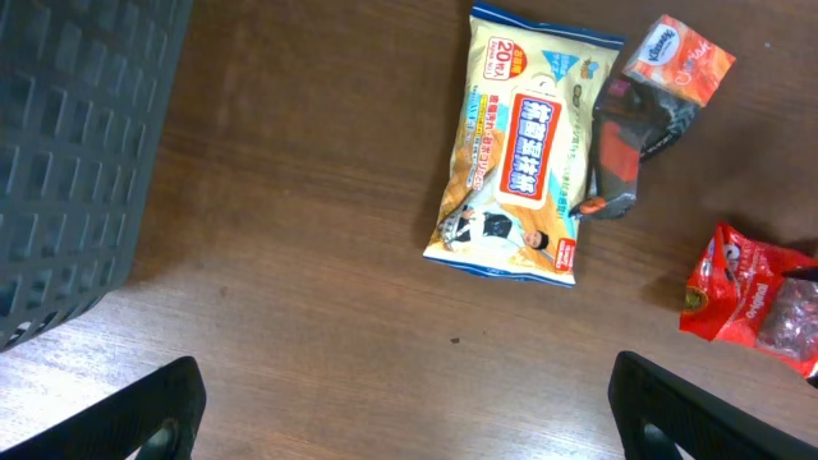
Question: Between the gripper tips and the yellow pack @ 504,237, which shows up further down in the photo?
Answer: the gripper tips

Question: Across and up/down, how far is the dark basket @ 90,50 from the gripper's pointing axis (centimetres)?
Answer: 19.1 centimetres left, 6.1 centimetres up

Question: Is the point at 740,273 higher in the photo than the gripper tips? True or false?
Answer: true

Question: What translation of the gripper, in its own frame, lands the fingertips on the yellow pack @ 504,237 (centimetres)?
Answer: 7.9 centimetres right, 8.6 centimetres down, 24.2 centimetres forward

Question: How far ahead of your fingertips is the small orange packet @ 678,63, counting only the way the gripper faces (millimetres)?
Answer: approx. 315 millimetres

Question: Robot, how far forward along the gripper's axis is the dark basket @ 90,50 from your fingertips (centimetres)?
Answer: approx. 19.6 centimetres

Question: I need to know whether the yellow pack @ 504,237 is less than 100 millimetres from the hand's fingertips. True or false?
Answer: false

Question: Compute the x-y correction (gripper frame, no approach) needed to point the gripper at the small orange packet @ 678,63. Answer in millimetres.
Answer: 233 millimetres right, 46 millimetres up

